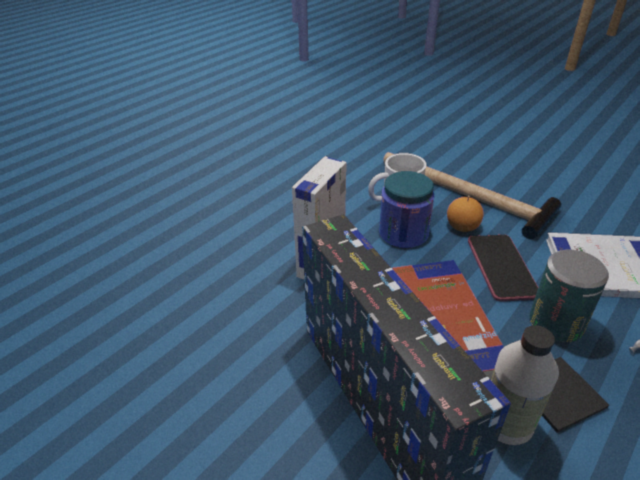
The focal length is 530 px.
Seen from the camera, the hammer located at (498, 201) lies at a depth of 95.0 centimetres.
Seen from the camera, the box located at (397, 361) lies at a depth of 48.1 centimetres.
Seen from the camera, the phone located at (503, 268) lies at a depth of 82.7 centimetres.
